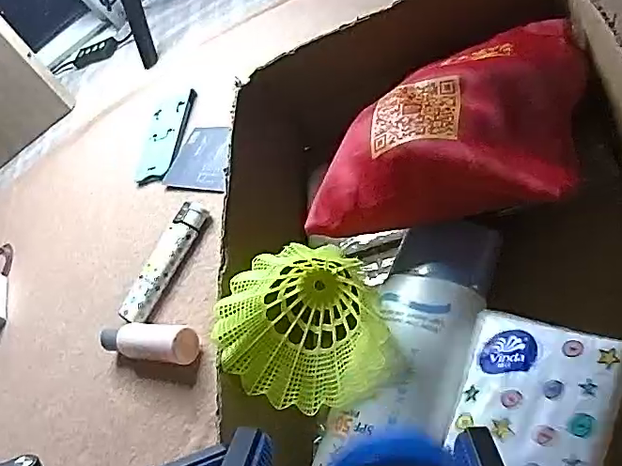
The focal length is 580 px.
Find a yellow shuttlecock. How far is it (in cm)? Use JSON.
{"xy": [301, 338], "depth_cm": 22.3}
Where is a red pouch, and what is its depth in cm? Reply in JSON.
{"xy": [450, 132], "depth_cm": 20.4}
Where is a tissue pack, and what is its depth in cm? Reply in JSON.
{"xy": [544, 395], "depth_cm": 18.1}
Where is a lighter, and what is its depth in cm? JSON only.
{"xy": [164, 272], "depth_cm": 34.5}
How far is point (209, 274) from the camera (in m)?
0.336
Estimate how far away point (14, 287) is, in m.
0.445
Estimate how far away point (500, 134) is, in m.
0.203
